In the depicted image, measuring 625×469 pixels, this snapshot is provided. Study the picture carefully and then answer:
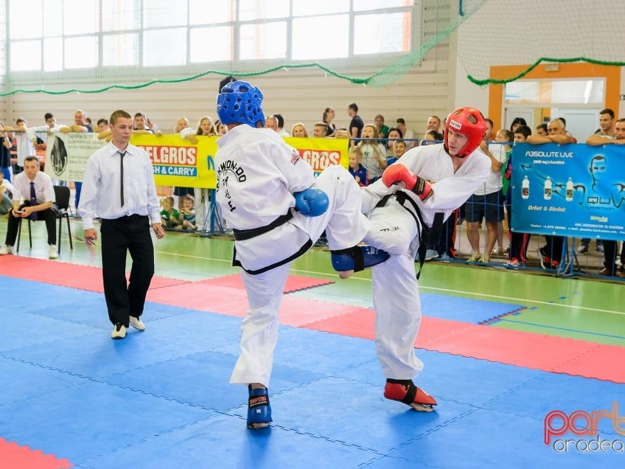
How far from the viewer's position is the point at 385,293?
4.36 m

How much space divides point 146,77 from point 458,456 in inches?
671

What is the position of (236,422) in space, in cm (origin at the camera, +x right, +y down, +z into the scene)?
(-45, 110, 420)

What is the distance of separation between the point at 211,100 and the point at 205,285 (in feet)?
34.6

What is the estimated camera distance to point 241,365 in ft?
13.2

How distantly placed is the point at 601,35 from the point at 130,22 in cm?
1241

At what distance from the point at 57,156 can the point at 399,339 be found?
10624 mm

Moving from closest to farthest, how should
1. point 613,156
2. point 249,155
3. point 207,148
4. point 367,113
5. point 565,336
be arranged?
point 249,155, point 565,336, point 613,156, point 207,148, point 367,113

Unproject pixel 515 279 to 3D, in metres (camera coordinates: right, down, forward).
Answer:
(2.52, 0.56, 8.92)

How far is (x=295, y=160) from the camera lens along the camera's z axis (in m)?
3.91

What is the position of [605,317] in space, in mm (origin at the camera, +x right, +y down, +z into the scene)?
(2890, 818, 7082)

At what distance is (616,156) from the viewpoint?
8578mm

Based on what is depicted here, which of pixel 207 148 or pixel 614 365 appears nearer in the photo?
pixel 614 365

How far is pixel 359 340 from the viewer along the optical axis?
603cm

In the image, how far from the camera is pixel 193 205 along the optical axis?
42.5ft

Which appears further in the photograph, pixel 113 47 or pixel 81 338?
pixel 113 47

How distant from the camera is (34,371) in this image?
5086mm

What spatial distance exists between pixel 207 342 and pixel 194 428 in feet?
6.03

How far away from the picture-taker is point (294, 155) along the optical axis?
3916mm

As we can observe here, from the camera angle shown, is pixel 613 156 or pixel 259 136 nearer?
pixel 259 136

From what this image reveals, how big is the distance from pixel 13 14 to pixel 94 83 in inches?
191

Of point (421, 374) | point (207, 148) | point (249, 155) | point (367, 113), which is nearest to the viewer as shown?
point (249, 155)

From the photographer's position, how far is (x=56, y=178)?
13453 millimetres
